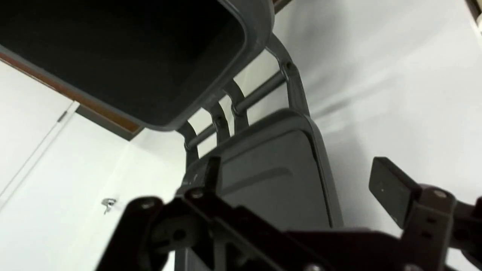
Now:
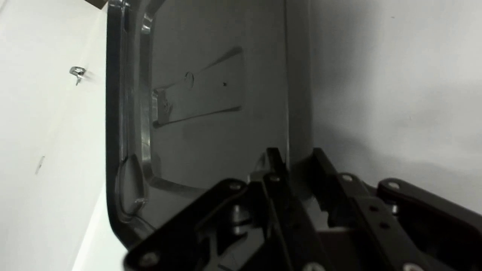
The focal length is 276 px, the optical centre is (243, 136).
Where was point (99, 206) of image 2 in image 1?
out of view
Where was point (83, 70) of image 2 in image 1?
[114, 201]
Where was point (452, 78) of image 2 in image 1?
out of view
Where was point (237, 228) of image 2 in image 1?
on the gripper
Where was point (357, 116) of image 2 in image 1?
out of view
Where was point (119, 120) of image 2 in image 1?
out of view
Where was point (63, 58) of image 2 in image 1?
[91, 186]
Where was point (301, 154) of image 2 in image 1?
moved
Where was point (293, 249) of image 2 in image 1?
on the gripper
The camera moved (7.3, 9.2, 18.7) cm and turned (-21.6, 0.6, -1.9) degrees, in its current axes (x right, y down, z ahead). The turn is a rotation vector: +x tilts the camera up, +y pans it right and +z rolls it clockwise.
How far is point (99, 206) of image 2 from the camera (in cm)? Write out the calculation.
Match in image 1: out of view, so can't triangulate
Depth by eye ~ 59.7 cm
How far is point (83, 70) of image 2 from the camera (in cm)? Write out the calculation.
Match in image 1: (114, 201)
Lens distortion: small
Without the rotation = (114, 201) rotated by (21.6, -0.6, 1.9) degrees = (112, 91)
Parallax in x = 112 - 83 = 29 px
Pixels from centre = 112 - 243 = -131 px
Depth = (focal length * move right - pixels from centre * move ahead) / parallax = (276 * 7.3 - (-131) * 18.7) / 29 = (2014.8 - (-2449.7)) / 29 = 4464.5 / 29 = 153.9 cm
